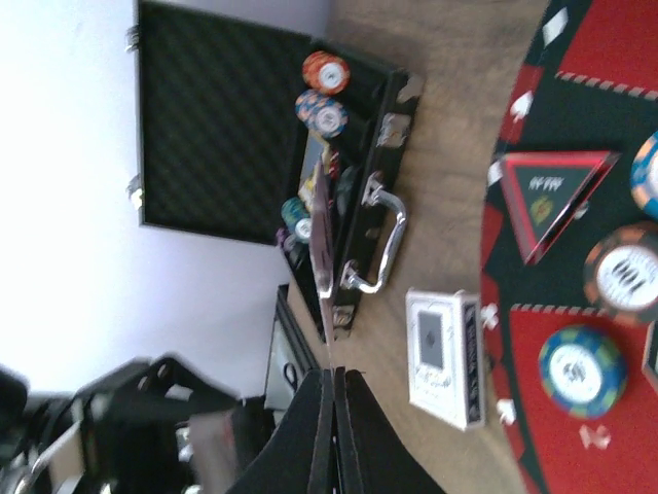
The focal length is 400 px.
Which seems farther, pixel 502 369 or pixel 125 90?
pixel 125 90

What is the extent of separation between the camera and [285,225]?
1.891 ft

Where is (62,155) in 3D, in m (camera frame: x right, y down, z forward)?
(-0.359, -0.123, 0.538)

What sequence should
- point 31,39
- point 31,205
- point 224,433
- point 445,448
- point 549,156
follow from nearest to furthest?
point 549,156
point 224,433
point 445,448
point 31,39
point 31,205

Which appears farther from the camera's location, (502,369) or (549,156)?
(502,369)

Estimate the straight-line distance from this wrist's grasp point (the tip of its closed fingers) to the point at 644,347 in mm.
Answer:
164

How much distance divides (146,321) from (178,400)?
482mm

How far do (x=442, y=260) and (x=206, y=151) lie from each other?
0.376 m

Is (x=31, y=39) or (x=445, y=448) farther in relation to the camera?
(x=31, y=39)

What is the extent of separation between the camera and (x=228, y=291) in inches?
28.42

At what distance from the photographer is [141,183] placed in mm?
558

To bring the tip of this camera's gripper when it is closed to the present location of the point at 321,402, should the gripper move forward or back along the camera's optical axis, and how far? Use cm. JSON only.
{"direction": "back", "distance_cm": 2.2}

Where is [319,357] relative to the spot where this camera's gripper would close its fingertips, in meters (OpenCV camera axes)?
(-0.012, 0.121, 0.469)

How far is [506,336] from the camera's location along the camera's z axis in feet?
0.824

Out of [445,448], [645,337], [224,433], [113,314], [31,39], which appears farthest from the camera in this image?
[113,314]

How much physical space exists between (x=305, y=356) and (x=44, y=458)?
40.1cm

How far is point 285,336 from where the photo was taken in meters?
0.713

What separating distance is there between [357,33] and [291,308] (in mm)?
425

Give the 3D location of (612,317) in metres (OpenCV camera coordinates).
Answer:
(0.128, 0.032, 0.178)

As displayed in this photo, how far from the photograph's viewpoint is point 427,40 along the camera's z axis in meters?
0.327

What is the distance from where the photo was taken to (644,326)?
17.8cm

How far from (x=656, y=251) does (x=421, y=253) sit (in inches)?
7.32

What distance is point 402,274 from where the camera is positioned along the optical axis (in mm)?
365

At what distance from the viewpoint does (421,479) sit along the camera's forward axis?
0.051 metres

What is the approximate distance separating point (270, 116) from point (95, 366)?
535 mm

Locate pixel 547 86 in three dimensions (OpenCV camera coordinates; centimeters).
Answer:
(12.3, -8.9, 22.2)

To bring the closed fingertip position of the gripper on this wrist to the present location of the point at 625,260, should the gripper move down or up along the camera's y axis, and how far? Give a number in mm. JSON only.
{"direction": "up", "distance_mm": 28}
